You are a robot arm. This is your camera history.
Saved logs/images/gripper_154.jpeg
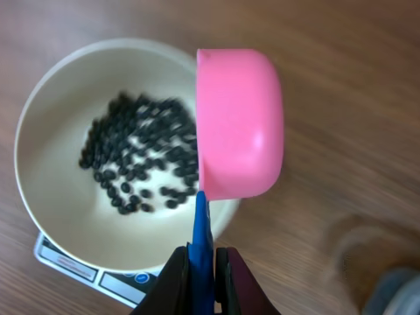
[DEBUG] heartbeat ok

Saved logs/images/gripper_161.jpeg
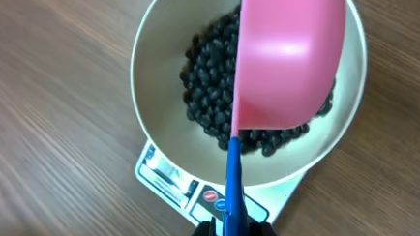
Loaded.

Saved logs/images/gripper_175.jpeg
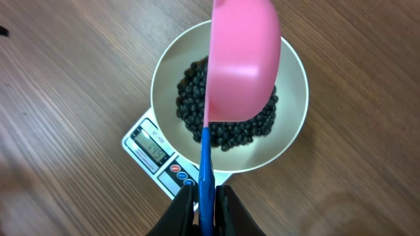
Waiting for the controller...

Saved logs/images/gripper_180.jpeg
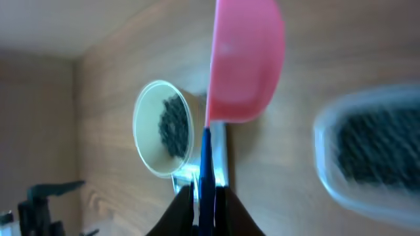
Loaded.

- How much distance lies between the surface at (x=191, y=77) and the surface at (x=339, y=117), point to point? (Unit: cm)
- Roughly 29.8 cm.
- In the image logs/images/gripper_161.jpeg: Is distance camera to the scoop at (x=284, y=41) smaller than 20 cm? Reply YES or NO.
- YES.
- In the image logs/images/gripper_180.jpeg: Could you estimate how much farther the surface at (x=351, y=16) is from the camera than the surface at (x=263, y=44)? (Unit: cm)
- Approximately 16.8 cm.
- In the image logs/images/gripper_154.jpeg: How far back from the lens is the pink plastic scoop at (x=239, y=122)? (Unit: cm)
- Estimated at 11.0 cm.
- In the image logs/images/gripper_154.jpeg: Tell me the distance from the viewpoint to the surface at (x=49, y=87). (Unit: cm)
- Approximately 21.0 cm.
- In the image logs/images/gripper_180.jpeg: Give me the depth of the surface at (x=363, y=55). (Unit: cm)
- I'd estimate 26.3 cm.
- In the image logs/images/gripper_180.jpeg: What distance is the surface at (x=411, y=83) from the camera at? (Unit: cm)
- 23.6 cm from the camera.
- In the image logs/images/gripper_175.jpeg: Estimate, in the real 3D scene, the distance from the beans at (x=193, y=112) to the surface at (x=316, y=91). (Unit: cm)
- The distance is about 18.9 cm.
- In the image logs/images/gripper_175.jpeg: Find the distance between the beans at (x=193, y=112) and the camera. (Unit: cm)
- Around 27.4 cm.
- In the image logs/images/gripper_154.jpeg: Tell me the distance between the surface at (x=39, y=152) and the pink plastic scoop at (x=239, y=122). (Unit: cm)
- Close to 18.9 cm.
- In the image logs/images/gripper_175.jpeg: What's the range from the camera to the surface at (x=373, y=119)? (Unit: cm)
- It's 30.8 cm away.
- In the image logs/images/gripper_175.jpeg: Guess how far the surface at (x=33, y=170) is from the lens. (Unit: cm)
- 35.1 cm.
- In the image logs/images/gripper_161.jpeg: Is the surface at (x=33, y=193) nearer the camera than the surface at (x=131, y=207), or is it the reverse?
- The surface at (x=131, y=207) is closer.
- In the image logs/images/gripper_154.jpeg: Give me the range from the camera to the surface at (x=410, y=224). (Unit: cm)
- Around 29.5 cm.
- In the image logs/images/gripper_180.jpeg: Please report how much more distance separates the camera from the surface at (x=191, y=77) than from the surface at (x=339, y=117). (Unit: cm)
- About 20.6 cm.
